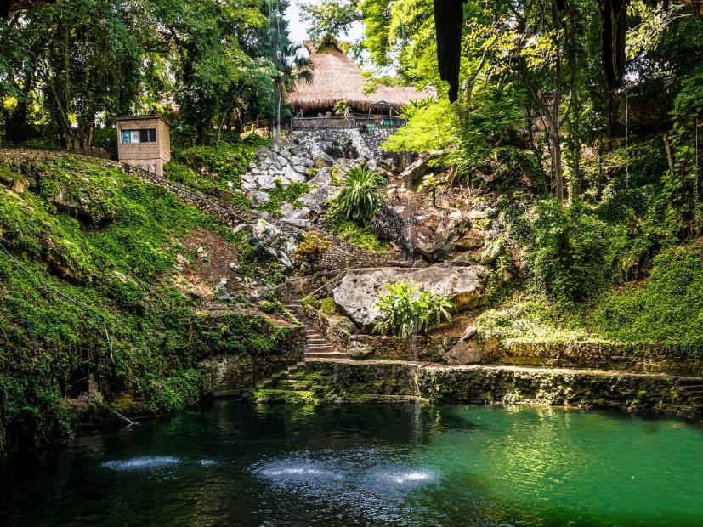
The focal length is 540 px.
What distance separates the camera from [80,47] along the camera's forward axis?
20.5m

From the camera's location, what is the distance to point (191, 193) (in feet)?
67.2

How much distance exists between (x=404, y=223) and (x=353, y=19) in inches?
739

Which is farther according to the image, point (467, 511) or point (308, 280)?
point (308, 280)

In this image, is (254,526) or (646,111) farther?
(646,111)

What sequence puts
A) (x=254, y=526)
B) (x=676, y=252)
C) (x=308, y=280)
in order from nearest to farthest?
(x=254, y=526)
(x=676, y=252)
(x=308, y=280)

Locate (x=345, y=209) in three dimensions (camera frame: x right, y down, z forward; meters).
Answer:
(-0.24, -2.27, 22.66)

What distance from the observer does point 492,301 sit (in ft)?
52.0

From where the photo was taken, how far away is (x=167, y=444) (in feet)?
33.5

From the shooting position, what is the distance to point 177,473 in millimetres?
8642

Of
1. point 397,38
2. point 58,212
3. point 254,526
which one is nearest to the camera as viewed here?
point 254,526

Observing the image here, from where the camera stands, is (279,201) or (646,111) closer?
(646,111)

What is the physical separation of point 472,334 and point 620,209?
570cm

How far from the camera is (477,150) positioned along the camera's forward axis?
1565cm

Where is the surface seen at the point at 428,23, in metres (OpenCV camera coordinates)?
(2.13, -6.67, 14.82)

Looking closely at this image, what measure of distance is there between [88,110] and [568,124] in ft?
58.6

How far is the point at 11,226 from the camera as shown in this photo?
38.0ft

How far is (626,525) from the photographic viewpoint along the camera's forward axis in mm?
6319

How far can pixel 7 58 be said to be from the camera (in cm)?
1775

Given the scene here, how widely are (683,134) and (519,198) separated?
569 centimetres

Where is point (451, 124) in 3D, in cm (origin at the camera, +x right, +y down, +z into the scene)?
(304, -421, 1622)

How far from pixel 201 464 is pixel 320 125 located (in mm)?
24056

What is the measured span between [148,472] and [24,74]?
1854 centimetres
